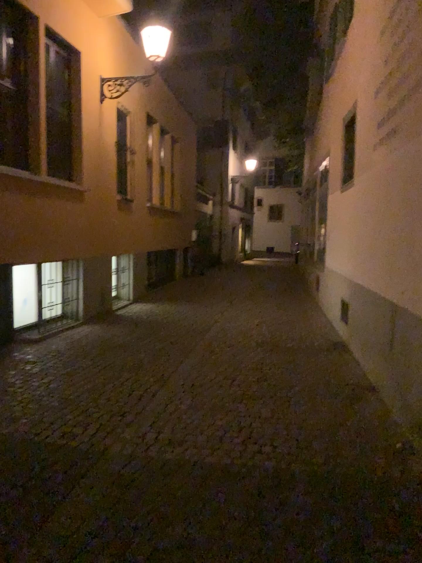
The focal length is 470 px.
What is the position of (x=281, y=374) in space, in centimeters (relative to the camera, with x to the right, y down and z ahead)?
(76, 105, 498)

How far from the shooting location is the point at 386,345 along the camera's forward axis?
4.04 m

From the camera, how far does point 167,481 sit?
9.50 feet

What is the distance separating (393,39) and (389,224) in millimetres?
1567

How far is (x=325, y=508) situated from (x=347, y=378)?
2.36 metres

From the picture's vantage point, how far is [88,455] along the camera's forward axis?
126 inches

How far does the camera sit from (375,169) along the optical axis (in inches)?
174

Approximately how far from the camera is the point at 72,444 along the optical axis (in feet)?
11.0

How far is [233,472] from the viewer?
9.86ft

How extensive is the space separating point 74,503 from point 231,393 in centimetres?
201

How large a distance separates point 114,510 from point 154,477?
401mm

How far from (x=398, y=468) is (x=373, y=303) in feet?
5.88

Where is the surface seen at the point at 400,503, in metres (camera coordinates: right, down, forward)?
(1.06, 1.27, 2.60)

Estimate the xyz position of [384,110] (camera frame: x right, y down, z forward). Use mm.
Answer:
(1558, -1475, 4176)

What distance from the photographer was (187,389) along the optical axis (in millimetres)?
4500

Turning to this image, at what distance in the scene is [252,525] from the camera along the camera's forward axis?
2439mm

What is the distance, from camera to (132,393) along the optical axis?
4.36 m
